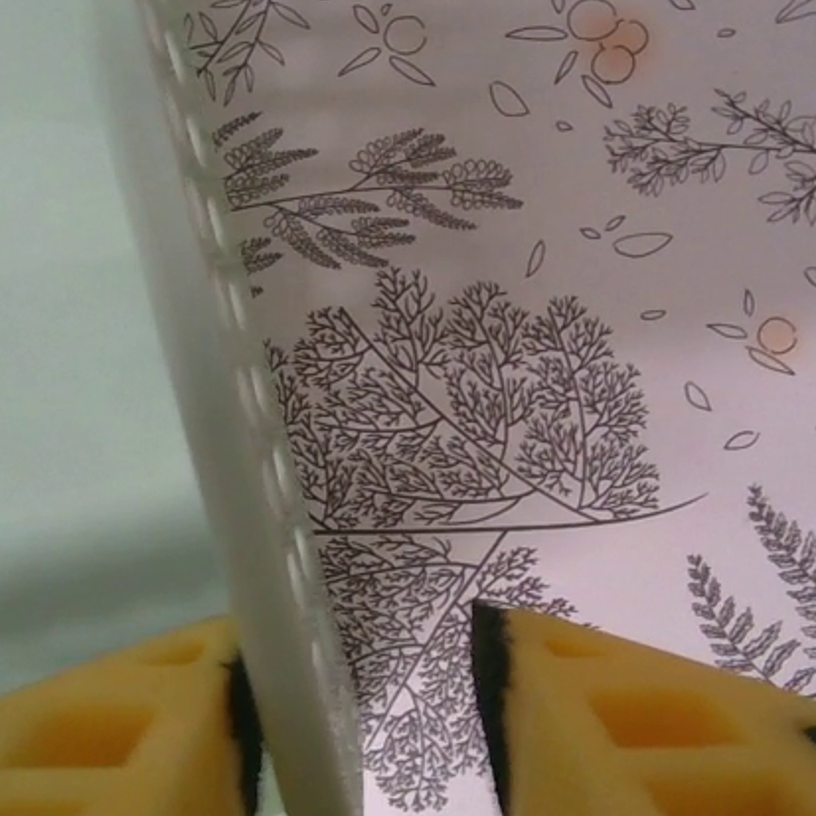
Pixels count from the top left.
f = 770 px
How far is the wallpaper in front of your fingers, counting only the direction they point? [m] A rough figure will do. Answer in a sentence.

Moving straight along its axis, the tool tip reaches the level of the wallpaper after 0.08 m.

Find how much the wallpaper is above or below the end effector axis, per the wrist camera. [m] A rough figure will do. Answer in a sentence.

In the gripper's frame, the wallpaper sits relative to its pointing line, up or down, at 0.04 m up.

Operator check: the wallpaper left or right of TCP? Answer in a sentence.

The lateral correction needed for the wallpaper is to the right.

